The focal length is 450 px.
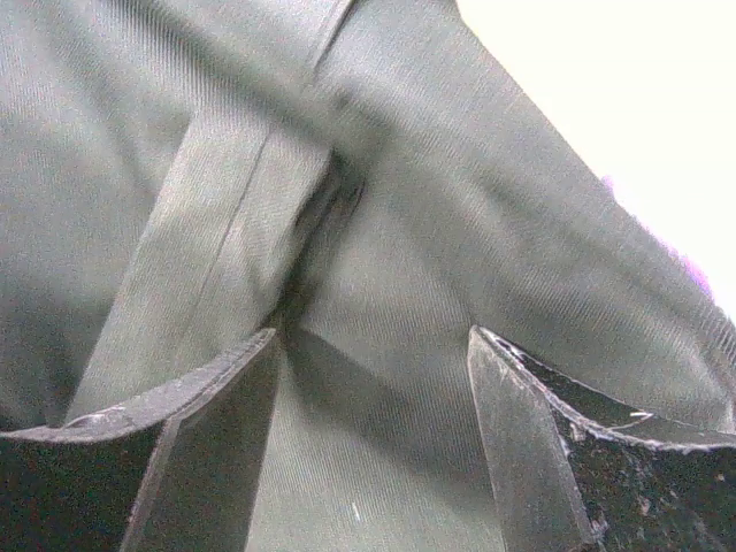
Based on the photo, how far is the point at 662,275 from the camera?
122 millimetres

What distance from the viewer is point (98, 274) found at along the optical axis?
6.57 inches

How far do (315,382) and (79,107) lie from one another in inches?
5.07

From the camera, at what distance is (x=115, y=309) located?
150 millimetres

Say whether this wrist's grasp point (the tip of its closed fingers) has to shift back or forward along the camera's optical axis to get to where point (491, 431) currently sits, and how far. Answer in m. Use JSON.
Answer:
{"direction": "back", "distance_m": 0.030}

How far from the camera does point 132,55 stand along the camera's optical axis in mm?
149

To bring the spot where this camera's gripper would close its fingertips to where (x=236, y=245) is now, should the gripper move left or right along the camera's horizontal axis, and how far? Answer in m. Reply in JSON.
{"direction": "left", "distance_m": 0.043}

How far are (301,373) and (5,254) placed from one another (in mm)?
126

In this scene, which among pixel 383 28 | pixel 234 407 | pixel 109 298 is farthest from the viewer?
pixel 109 298

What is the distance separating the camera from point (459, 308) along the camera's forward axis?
13.6 cm

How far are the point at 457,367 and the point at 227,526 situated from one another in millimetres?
75

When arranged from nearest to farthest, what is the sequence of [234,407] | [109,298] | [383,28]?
[234,407], [383,28], [109,298]

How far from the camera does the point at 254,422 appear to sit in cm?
11.8

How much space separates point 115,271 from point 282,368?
0.242 ft

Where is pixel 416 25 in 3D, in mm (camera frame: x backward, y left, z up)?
(-131, -12, 75)

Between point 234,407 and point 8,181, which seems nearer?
point 234,407

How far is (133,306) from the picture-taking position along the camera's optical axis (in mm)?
149

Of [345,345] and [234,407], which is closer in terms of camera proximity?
[234,407]

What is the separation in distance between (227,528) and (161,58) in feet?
0.460

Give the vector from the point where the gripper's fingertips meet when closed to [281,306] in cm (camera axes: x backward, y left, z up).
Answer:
(-0.1, 3.1, 1.0)

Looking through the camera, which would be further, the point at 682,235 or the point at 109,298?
the point at 109,298

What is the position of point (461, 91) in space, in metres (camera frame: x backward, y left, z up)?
(-0.129, -0.024, 0.055)

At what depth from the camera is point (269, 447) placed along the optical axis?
154 millimetres

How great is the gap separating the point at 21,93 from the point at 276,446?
0.159m

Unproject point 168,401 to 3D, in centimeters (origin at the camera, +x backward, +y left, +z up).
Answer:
(-8.6, 4.0, -2.3)

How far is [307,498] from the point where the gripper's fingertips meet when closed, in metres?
0.061

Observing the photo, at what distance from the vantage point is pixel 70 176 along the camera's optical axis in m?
0.164
